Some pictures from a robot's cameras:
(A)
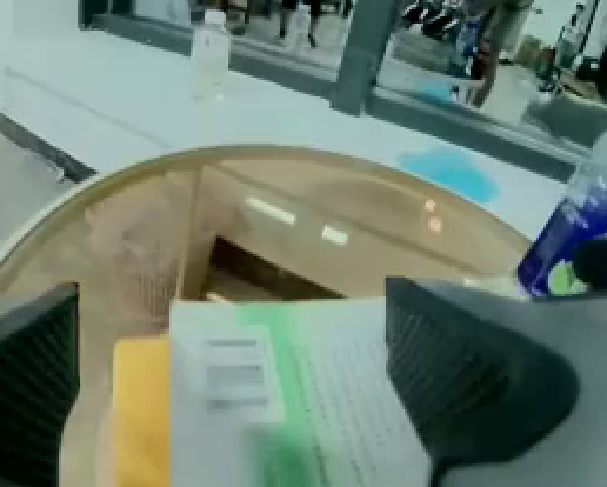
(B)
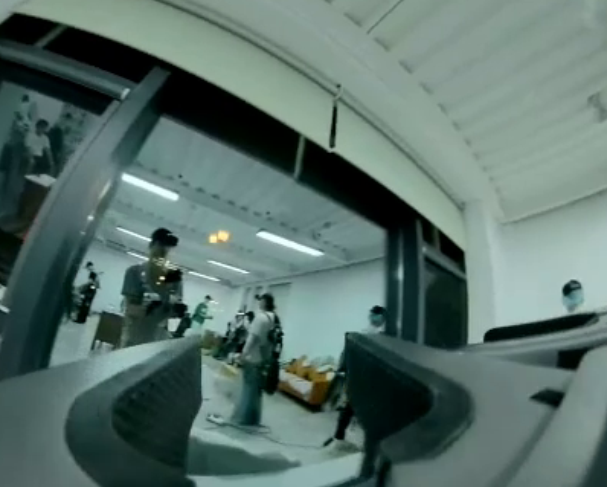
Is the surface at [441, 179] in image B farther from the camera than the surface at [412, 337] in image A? Yes
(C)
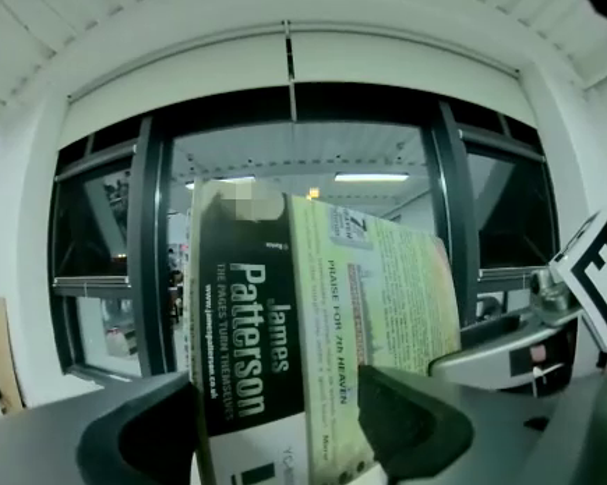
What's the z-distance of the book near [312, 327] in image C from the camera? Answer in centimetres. About 9.9 centimeters
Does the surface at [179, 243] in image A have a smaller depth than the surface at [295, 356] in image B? Yes
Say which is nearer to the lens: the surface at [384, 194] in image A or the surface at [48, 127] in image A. The surface at [384, 194] in image A
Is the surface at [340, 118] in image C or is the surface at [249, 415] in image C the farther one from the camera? The surface at [340, 118] in image C
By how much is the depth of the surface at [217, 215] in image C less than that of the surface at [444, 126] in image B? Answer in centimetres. 143.1 centimeters
